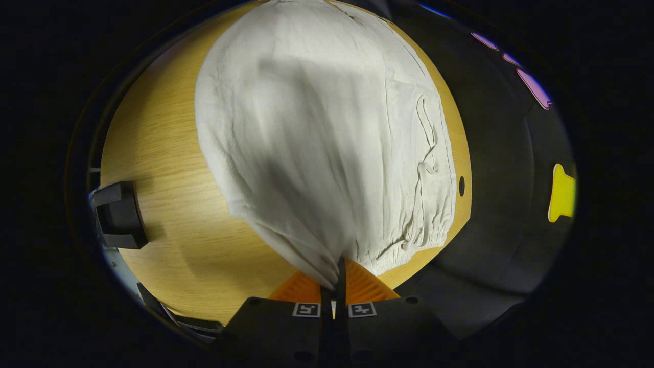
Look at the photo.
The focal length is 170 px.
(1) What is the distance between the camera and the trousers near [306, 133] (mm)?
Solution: ~128 mm
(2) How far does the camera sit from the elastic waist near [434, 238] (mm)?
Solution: ~220 mm
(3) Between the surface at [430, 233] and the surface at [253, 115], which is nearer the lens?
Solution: The surface at [253, 115]
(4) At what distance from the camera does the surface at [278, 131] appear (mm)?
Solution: ~118 mm
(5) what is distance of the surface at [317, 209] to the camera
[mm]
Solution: ~133 mm
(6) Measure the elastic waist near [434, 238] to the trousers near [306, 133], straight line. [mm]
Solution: ~260 mm
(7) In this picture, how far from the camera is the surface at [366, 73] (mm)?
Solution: ~154 mm
